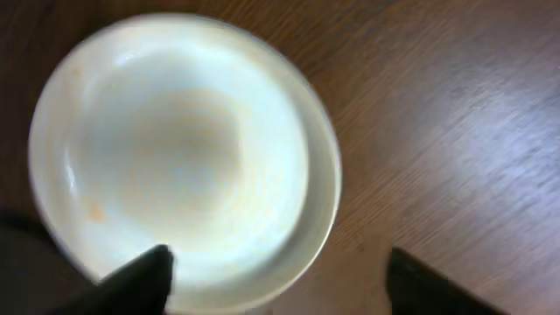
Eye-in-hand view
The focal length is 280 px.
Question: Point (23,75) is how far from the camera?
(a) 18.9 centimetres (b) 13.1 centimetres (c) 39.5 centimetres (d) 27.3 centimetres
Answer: a

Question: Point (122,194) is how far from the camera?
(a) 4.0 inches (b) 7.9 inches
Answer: b

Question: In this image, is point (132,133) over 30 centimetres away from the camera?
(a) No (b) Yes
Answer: a

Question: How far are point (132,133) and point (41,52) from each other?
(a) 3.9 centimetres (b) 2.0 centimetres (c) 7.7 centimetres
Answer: c

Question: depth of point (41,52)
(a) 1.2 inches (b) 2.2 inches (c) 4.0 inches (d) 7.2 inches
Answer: d

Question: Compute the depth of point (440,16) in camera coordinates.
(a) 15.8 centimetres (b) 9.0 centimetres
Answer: a

